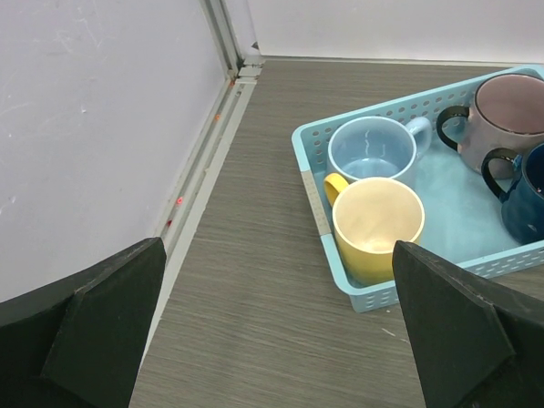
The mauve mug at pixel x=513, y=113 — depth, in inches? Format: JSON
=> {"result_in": 15.9}
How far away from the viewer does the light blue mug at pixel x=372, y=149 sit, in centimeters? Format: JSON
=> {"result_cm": 44.9}
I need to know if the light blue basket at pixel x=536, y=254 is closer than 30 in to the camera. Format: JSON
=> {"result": true}
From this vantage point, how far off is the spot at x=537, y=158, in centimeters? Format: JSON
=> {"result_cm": 37.7}
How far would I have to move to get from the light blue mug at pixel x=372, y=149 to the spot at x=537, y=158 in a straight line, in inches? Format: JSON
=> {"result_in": 6.5}
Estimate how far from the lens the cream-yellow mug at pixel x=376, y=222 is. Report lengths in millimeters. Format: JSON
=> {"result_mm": 352}
